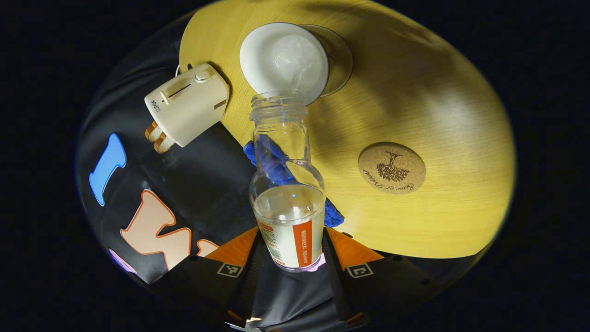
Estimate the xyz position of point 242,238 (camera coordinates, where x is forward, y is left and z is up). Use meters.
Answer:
(0.109, 0.046, -0.069)

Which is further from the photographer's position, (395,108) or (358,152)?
(358,152)

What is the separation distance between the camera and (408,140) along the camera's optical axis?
116 millimetres

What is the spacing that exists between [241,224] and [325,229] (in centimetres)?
39.3

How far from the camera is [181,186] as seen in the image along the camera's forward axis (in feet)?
1.146

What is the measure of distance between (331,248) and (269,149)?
0.310 ft

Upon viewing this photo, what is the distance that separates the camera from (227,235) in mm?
396

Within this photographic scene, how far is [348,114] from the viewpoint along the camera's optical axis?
0.146 m

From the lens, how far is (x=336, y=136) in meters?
0.181

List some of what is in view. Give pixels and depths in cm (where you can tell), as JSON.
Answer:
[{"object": "cup", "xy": [285, 62]}, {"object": "table", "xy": [437, 106]}, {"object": "glass saucer", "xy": [340, 57]}, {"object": "bottle", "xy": [288, 203], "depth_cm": 9.0}]

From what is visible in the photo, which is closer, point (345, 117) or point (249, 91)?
point (345, 117)

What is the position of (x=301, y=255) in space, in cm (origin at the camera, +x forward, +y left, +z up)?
(10.4, -0.5, -8.2)

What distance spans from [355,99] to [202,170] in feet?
1.471

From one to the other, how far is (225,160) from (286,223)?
1.370ft

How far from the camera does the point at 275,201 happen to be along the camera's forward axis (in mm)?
91

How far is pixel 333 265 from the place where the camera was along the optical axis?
7.6 cm

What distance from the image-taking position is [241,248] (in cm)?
9.3

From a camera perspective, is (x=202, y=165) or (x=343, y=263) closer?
(x=343, y=263)
